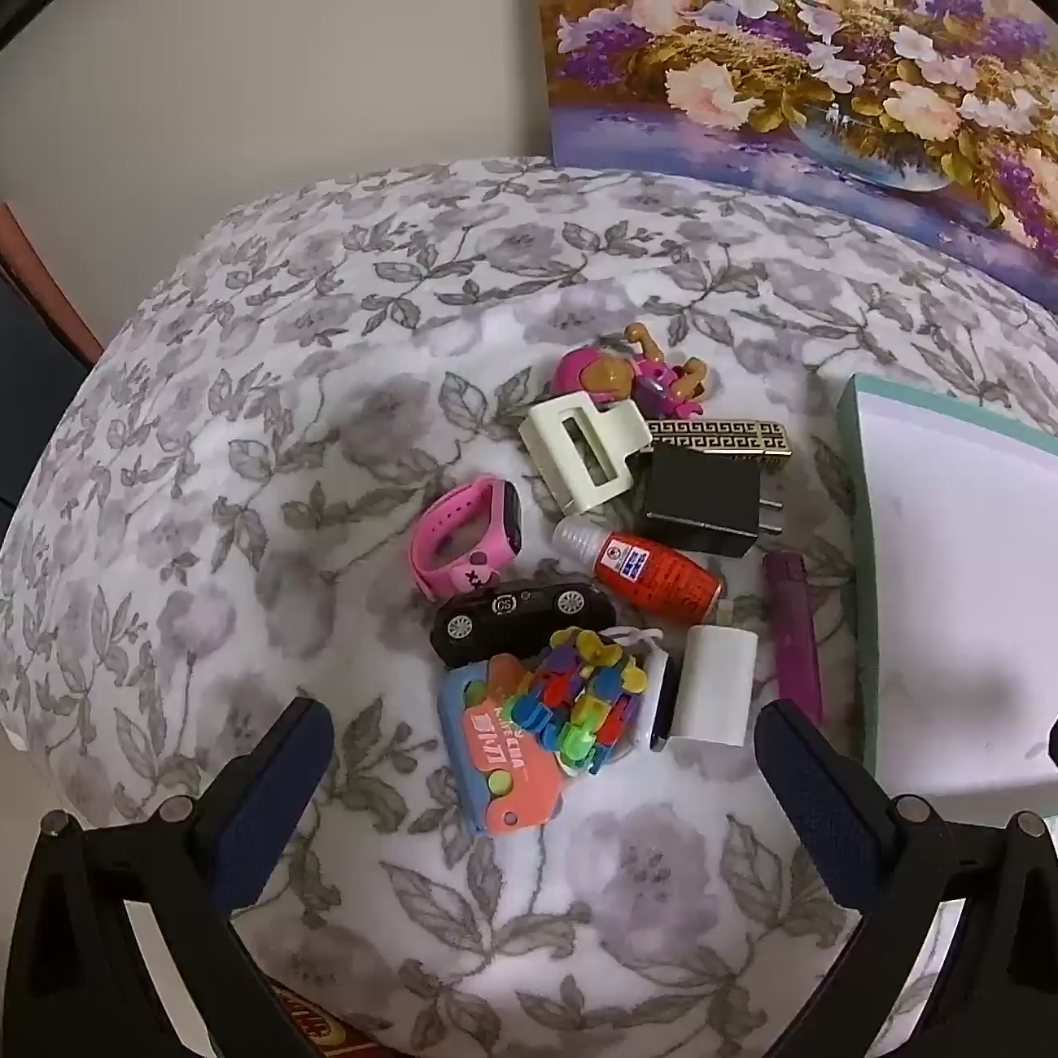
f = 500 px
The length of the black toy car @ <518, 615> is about 7.2 cm.
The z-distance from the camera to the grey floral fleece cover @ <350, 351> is 30.5 cm.
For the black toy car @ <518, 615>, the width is 3.1 cm.
